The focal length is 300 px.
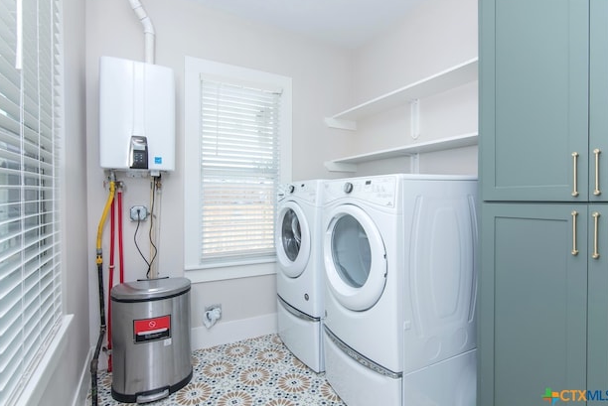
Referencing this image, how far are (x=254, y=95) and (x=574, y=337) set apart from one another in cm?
242

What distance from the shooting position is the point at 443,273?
1.44m

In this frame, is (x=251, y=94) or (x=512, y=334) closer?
(x=512, y=334)

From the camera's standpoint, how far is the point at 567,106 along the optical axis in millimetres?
1056

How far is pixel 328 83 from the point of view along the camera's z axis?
284 cm

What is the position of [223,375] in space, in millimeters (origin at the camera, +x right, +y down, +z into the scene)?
(-516, 1103, 1933)

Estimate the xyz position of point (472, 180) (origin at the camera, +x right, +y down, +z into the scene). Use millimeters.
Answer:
(876, -119, 1563)

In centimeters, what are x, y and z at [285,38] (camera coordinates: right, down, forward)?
(-16, -141, 261)

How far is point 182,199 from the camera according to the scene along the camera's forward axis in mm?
2244

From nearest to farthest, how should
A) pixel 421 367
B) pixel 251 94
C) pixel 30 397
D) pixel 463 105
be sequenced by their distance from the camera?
1. pixel 30 397
2. pixel 421 367
3. pixel 463 105
4. pixel 251 94

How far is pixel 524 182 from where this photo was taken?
1188 mm

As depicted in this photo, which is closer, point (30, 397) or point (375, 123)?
point (30, 397)

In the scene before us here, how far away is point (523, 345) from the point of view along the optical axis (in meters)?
1.21

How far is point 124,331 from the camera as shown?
5.42ft

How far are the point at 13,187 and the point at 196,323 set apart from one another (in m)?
1.74

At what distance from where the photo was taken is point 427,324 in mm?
1400

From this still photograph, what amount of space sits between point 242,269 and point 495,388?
1.77 metres

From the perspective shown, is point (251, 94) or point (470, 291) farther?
point (251, 94)

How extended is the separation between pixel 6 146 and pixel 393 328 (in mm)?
1552

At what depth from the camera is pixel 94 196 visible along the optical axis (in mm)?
1983

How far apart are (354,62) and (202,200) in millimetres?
1956

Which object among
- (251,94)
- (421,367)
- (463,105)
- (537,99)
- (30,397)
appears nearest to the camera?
(30,397)

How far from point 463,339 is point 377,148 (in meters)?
1.67
